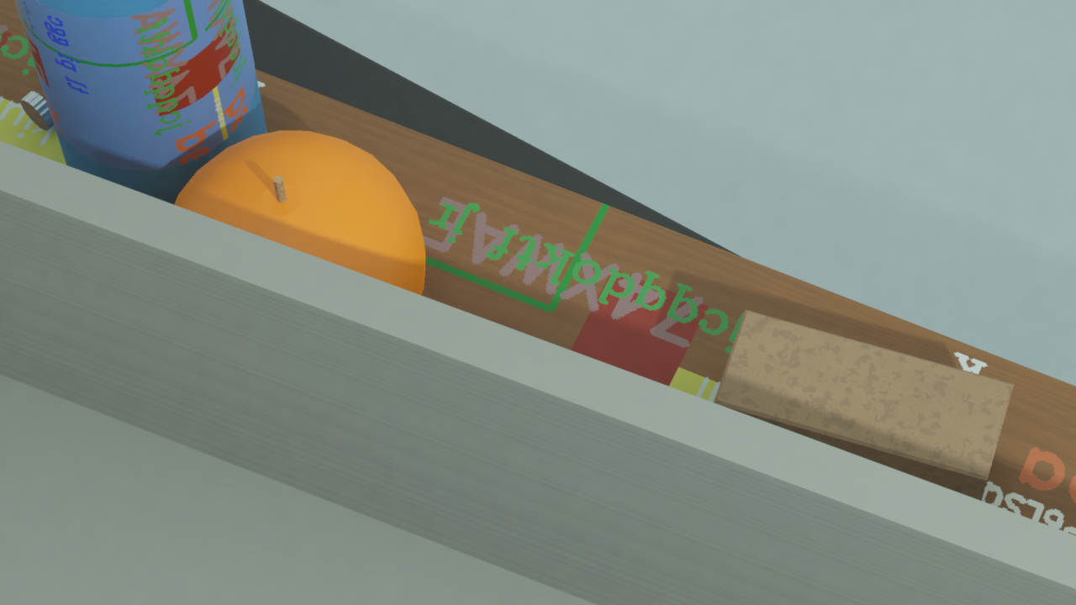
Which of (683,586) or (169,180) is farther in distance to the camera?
(169,180)

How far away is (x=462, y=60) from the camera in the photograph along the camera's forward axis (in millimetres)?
1916

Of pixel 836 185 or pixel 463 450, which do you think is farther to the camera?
pixel 836 185

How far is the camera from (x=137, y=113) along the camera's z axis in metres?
0.777

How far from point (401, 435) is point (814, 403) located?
4.46 inches

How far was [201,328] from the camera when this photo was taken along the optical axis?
0.728 metres

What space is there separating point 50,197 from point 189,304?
44 millimetres

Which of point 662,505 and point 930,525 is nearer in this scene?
point 930,525

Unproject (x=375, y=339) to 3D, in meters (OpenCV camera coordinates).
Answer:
(-0.039, 0.009, 0.690)

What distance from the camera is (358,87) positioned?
2.833 feet

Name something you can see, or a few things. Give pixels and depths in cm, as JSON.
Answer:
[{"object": "box", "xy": [867, 401], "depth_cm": 76.2}]

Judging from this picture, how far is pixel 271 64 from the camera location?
86.8 centimetres

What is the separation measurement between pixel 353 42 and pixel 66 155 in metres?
1.110

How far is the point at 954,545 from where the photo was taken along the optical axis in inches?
25.83

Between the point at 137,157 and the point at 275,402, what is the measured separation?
9.3 cm

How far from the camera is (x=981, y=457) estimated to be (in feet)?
2.471

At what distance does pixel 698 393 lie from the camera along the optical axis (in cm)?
81.0

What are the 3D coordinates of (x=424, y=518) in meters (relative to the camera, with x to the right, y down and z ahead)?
(-0.031, 0.059, 0.775)
